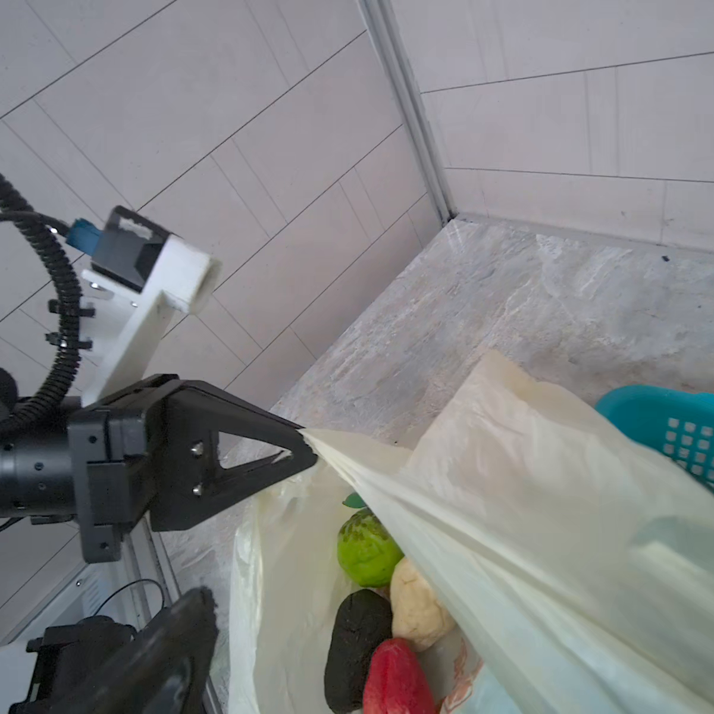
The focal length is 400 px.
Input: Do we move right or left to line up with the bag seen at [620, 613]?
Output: Right
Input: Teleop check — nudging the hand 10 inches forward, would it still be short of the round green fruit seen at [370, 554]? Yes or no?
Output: No
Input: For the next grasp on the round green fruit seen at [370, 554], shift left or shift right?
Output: Left
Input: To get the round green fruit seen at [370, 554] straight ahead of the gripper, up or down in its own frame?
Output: Down
